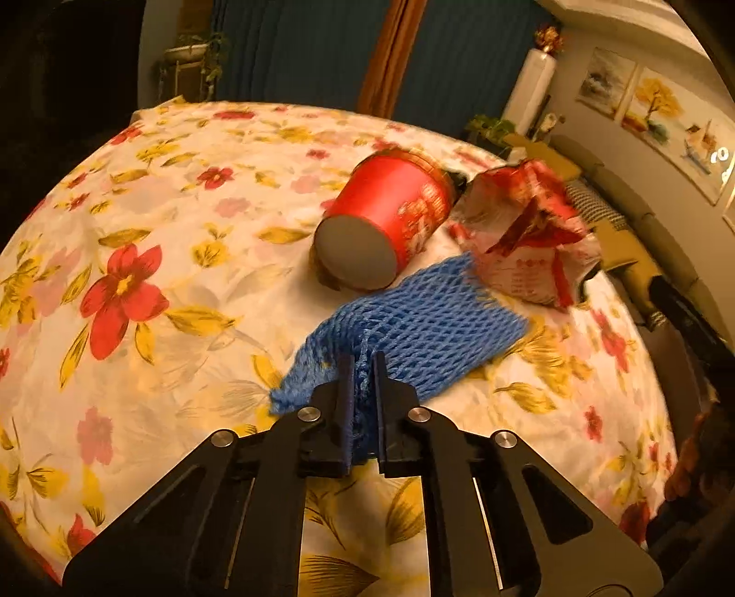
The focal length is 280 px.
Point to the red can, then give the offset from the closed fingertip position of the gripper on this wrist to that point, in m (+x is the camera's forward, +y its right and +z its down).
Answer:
[391, 221], offset (0.008, 0.014, -0.071)

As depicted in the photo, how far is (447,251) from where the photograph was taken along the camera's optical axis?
220 mm

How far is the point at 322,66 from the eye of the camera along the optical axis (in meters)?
2.055

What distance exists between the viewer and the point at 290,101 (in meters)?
2.283

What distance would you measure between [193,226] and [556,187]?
271mm

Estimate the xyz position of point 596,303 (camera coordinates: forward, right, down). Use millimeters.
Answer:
(247, 276, 13)

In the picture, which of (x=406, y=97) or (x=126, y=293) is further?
(x=406, y=97)

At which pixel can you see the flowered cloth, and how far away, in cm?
(138, 221), 16.0 cm

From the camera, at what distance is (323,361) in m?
0.127

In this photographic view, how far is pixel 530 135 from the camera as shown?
247.5 centimetres

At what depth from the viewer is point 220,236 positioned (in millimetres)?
170

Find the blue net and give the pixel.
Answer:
(427, 331)

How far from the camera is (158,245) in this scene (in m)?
0.151

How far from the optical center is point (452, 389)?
0.139 meters

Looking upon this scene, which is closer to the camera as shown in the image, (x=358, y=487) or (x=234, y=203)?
(x=358, y=487)

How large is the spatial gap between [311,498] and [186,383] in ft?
0.246

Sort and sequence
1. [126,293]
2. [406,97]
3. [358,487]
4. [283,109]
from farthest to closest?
[406,97]
[283,109]
[126,293]
[358,487]

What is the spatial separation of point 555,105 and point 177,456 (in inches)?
145.91

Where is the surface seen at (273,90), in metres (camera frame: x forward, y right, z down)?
(2.160, -0.911, -2.022)

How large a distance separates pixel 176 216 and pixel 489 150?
1.244 m
